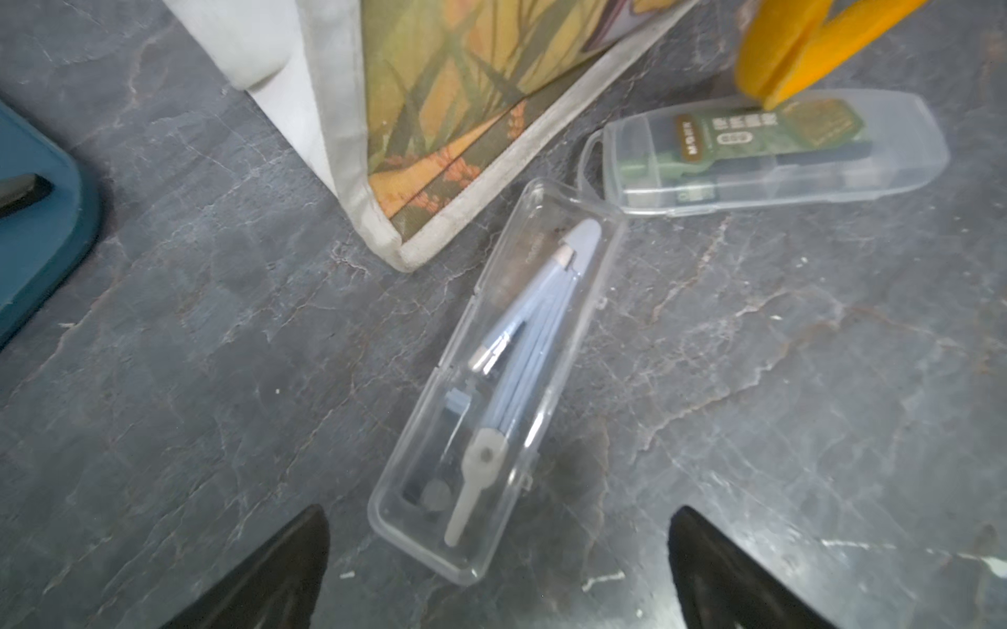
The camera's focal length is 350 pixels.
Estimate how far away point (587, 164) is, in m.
0.155
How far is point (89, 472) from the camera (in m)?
0.142
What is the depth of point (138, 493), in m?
0.139
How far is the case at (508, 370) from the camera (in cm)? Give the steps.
Real size: about 14.7 cm
Edges: (416, 558), (591, 201)
Size in pixels = sqrt((591 - 416)^2 + (558 - 201)^2) = 398 px
Distance from the camera = focal length * real size / size in pixels = 350 * 14.7 / 398 = 12.9 cm
